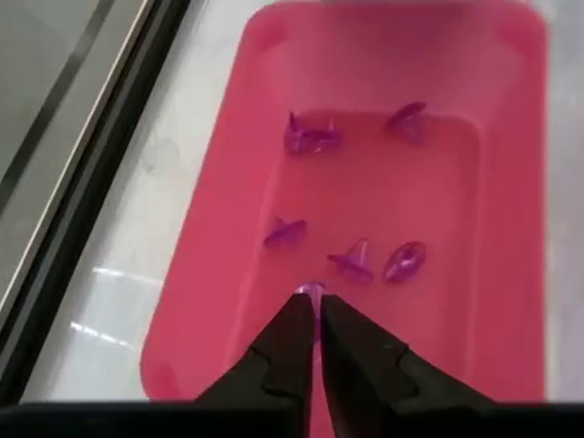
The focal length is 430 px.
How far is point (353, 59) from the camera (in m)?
0.212
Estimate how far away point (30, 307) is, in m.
0.225
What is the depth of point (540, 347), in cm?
12.9
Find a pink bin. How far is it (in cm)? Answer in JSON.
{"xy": [508, 208], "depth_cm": 17.5}
